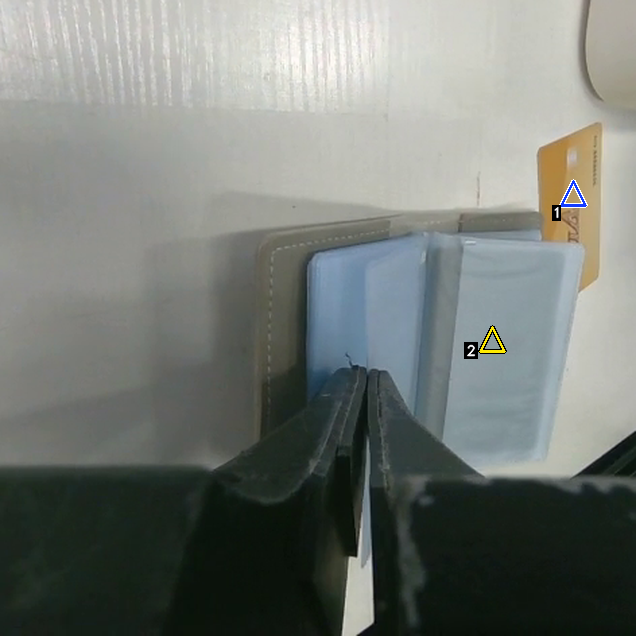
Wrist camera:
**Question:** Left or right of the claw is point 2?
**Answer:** right

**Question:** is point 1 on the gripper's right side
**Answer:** Yes.

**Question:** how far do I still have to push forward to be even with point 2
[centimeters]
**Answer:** 3.6

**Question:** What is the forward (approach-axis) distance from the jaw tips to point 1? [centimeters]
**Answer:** 12.9

